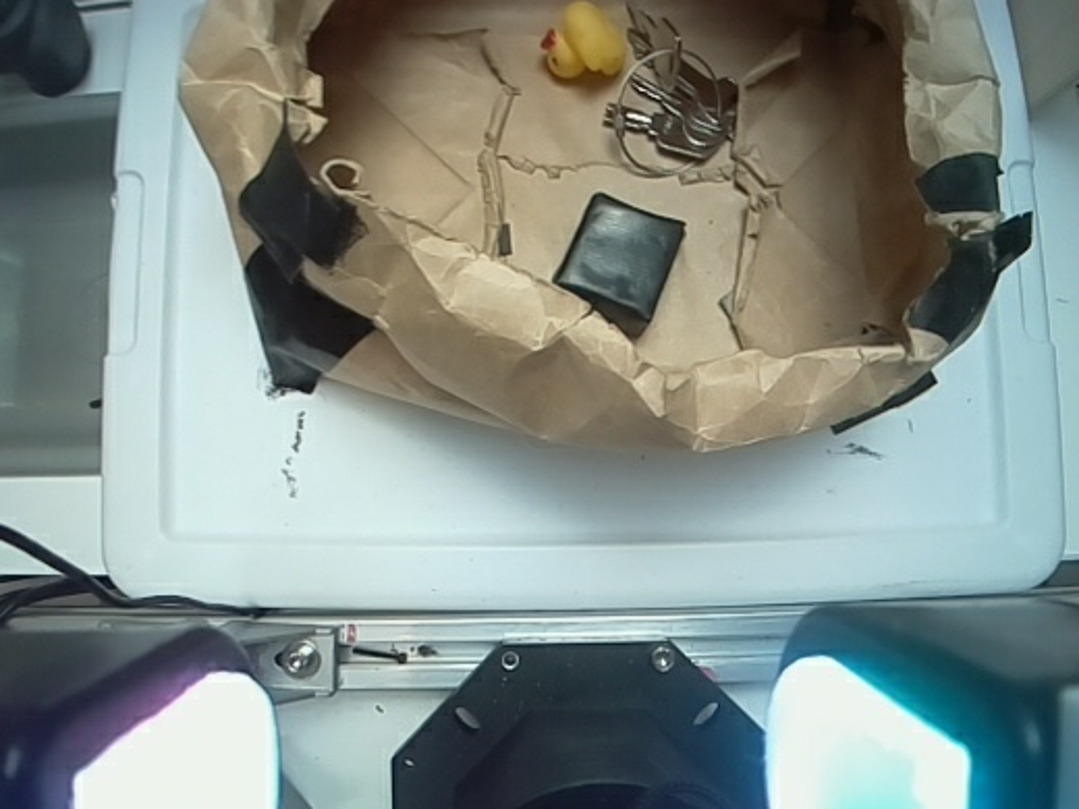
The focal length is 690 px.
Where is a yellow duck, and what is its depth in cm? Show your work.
Location: (588, 44)
Edges: (542, 41), (623, 36)
Apparent span = sqrt((623 - 542)^2 + (41 - 36)^2) = 81 px
True span ≈ 3.5 cm
Distance from the camera = focal length * true span / apparent span = 690 * 3.5 / 81 = 29.8 cm
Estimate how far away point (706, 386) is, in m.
0.19
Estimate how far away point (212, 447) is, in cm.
29.0
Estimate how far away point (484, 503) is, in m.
0.28
